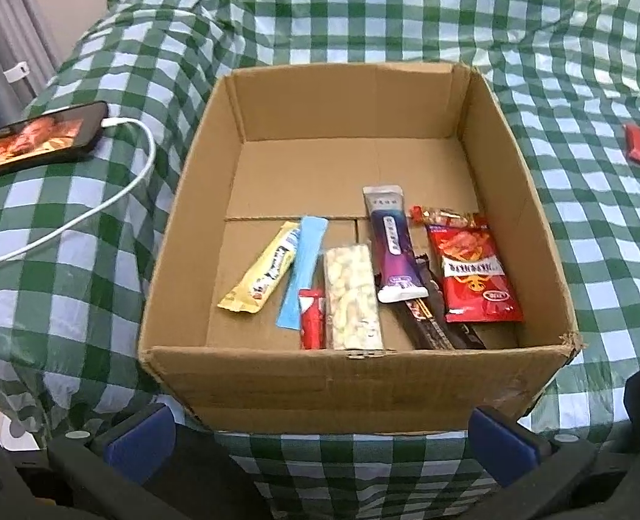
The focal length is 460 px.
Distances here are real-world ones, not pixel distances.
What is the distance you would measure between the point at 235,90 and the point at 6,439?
912 mm

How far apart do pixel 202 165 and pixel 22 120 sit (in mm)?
215

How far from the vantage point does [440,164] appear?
1.616 ft

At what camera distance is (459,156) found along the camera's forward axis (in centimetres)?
49.9

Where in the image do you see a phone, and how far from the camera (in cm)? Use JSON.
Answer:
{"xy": [36, 148], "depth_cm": 35.2}

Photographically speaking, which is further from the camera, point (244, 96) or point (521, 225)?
point (244, 96)

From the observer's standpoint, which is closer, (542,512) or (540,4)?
(542,512)

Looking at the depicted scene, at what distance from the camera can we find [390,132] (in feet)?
1.712

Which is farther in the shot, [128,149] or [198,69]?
[198,69]

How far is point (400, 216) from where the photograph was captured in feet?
1.405

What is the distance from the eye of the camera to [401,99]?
485 millimetres

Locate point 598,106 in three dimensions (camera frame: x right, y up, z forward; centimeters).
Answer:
(43.8, 25.3, 59.0)

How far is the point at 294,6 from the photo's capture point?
663 millimetres

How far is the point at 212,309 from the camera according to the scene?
1.293 feet

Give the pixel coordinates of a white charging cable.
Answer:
[53, 234]

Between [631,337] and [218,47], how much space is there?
66.5cm

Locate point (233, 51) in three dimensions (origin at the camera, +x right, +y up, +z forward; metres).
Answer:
(-0.134, 0.330, 0.651)

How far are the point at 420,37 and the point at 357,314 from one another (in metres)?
0.543

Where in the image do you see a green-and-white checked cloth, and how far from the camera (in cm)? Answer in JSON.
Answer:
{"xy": [611, 270], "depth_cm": 40.9}

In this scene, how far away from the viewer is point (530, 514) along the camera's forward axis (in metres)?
0.061
